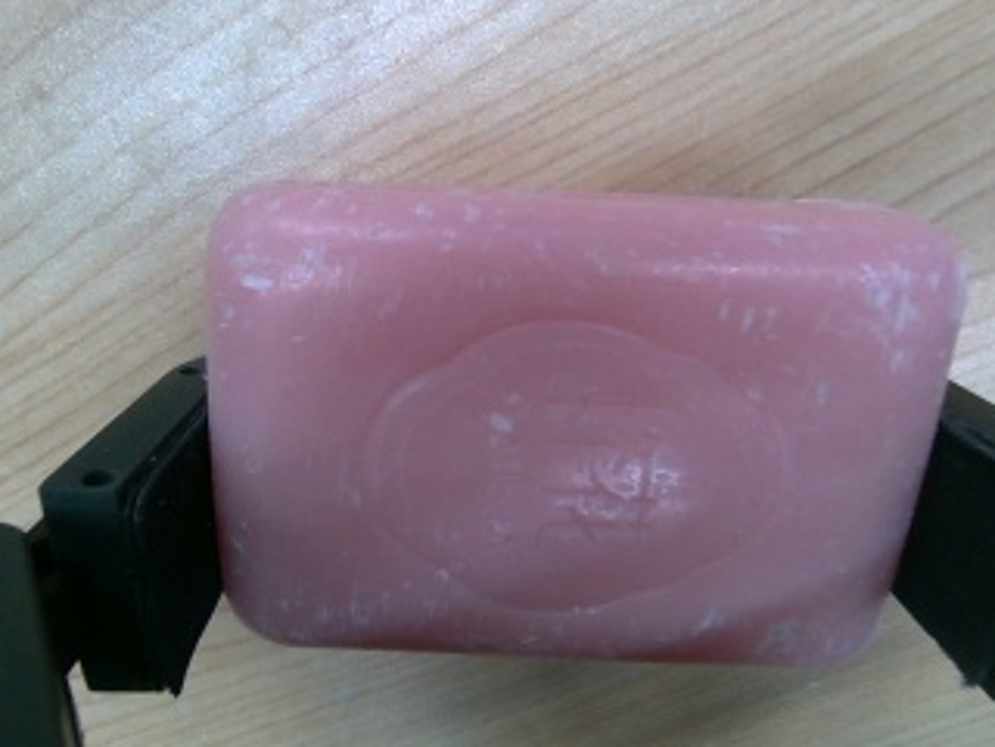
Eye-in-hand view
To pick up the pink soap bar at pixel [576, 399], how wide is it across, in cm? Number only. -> 4.8
